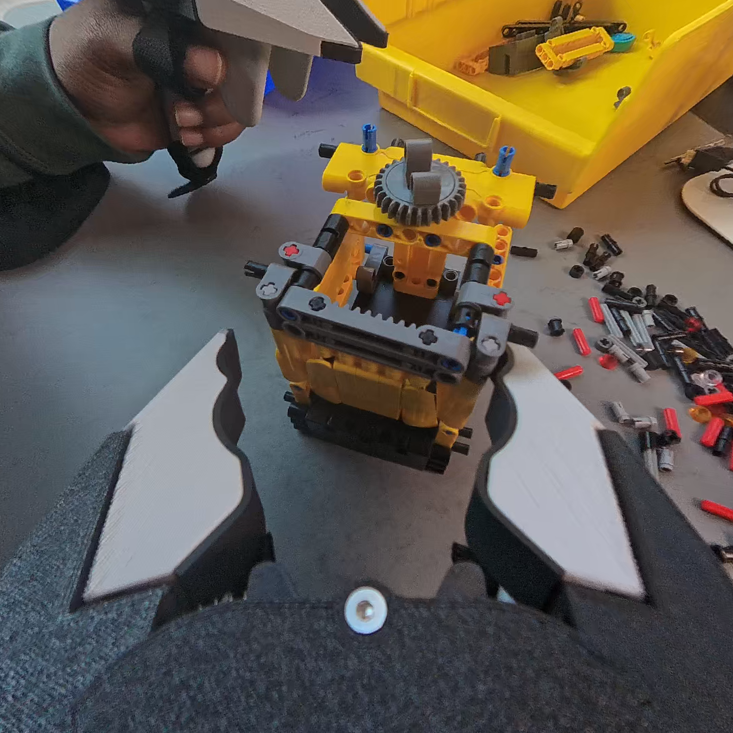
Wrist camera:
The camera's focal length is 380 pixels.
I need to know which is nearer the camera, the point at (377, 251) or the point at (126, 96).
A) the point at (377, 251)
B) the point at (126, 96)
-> A
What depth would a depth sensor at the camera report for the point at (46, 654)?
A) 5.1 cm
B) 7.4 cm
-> A
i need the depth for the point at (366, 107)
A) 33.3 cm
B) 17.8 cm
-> A
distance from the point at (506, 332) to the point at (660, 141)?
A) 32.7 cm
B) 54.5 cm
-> A
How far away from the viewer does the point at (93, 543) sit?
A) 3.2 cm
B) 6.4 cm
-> B
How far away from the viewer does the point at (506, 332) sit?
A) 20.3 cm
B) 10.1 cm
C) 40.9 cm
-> B
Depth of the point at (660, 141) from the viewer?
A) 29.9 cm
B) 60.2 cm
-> A
